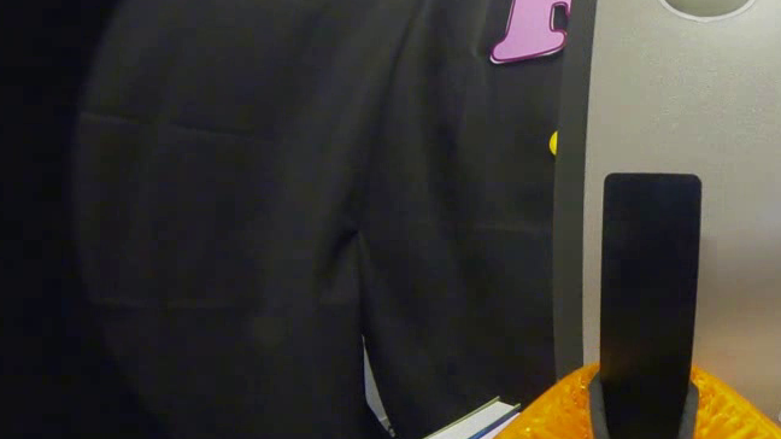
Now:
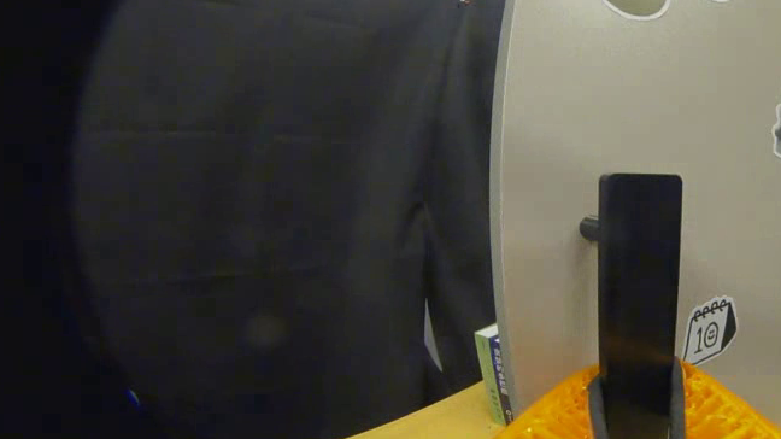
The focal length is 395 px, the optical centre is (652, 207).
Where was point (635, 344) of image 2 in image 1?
moved
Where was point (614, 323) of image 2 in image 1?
moved
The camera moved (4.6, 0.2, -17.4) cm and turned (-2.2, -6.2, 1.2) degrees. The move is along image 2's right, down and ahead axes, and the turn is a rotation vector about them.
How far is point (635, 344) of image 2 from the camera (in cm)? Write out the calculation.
In image 1: it moved, so can't triangulate
Depth by eye ≈ 12.5 cm
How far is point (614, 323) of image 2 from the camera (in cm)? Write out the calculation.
In image 1: it moved, so can't triangulate
Depth by eye ≈ 12.1 cm
